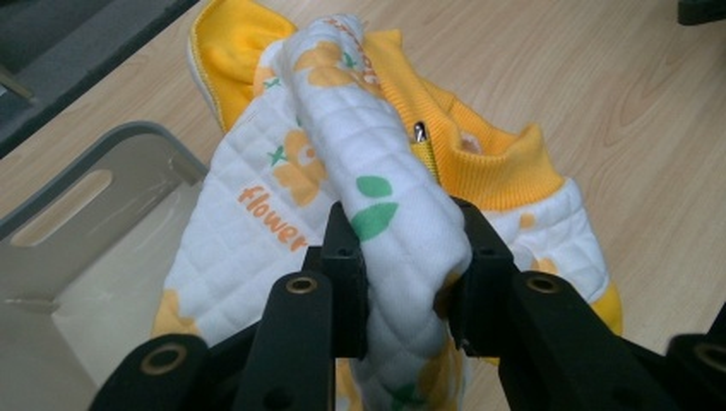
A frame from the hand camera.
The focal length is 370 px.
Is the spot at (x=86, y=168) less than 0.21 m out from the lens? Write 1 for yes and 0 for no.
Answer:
0
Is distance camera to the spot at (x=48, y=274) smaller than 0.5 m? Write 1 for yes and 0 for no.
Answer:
1
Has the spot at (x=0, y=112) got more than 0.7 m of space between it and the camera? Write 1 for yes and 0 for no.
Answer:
1
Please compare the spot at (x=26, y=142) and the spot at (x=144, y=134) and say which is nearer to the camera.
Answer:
the spot at (x=144, y=134)
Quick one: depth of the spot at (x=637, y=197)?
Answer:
around 0.321 m
